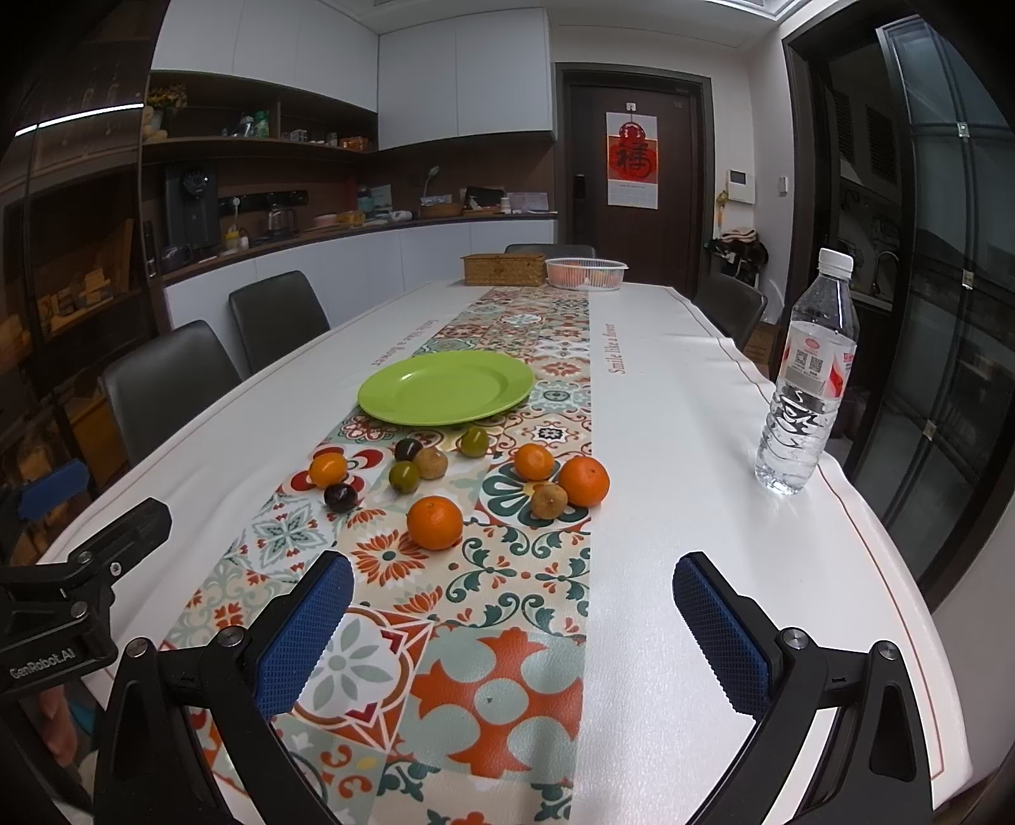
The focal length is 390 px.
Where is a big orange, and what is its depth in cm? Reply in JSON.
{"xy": [435, 516], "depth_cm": 25.7}
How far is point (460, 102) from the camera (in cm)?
152.9
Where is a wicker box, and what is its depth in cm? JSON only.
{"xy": [484, 270], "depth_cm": 116.0}
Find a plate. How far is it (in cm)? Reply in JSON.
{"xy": [463, 385], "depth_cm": 49.7}
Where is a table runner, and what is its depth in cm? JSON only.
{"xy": [438, 709], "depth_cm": 16.8}
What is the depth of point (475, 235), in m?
1.959
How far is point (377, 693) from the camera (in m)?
0.172
